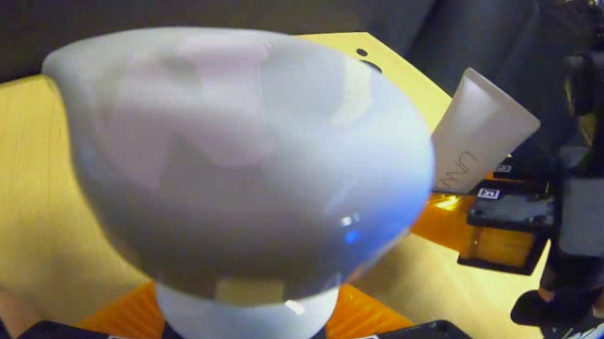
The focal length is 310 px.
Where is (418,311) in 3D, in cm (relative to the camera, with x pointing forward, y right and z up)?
(29.3, 13.8, -18.6)

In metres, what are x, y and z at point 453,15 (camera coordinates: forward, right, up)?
(0.653, 0.439, 0.448)

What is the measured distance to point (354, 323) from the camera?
0.322ft

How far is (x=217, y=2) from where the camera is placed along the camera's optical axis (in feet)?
1.191

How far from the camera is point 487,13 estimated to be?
605mm

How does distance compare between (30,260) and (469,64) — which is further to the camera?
(469,64)

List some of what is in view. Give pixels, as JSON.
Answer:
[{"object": "tube", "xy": [477, 140]}, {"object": "white pump bottle", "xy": [237, 164]}]

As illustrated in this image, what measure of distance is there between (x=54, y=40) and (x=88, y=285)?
1.140 ft

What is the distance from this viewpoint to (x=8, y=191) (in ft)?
0.690

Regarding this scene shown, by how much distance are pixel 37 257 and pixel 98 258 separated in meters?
0.066

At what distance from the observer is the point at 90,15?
0.874 ft

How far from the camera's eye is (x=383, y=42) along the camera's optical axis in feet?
2.326

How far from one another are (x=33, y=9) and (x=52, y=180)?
240mm

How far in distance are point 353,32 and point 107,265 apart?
66.9 centimetres

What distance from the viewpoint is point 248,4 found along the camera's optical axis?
1.303ft

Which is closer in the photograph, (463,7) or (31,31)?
(31,31)

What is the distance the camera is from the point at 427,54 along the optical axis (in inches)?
31.01
